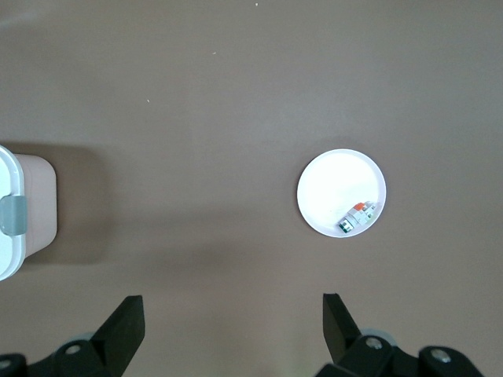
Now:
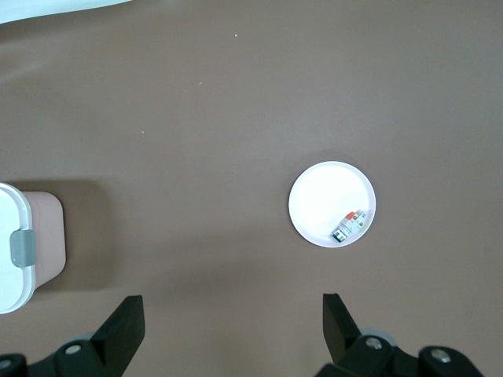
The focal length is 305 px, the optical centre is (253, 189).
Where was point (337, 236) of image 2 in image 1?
[344, 226]
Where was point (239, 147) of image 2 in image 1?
[250, 125]
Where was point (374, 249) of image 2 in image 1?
[378, 242]
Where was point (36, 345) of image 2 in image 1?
[21, 316]
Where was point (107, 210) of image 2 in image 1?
[104, 181]
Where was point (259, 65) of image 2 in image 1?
[279, 40]
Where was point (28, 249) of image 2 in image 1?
[19, 217]
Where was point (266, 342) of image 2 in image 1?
[261, 327]
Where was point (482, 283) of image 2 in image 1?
[479, 282]
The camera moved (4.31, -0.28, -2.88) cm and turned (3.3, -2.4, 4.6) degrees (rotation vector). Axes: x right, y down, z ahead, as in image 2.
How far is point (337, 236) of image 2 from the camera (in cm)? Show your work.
Same point in image 1: (344, 226)
Lens distortion: small
Without the rotation = (344, 226) rotated by (-3.3, 2.4, -4.6) degrees = (362, 236)
Disparity in x = 362 − 337 = 25 px
Pixels from centre = 362 − 253 = 109 px
Depth = (focal length × move right − pixels from centre × move ahead) ÷ disparity = (305 × 4.31 − 109 × (-2.88)) ÷ 25 = (1314.55 − (-313.92)) ÷ 25 = 1628.47 ÷ 25 = 65.1 cm
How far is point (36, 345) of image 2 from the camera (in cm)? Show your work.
Same point in image 1: (21, 316)
Lens distortion: small
Without the rotation = (21, 316) rotated by (-3.3, 2.4, -4.6) degrees = (46, 351)
Disparity in x = 46 − 36 = 10 px
Pixels from centre = 46 − 253 = -207 px
Depth = (focal length × move right − pixels from centre × move ahead) ÷ disparity = (305 × 4.31 − (-207) × (-2.88)) ÷ 10 = (1314.55 − 596.16) ÷ 10 = 718.39 ÷ 10 = 71.8 cm
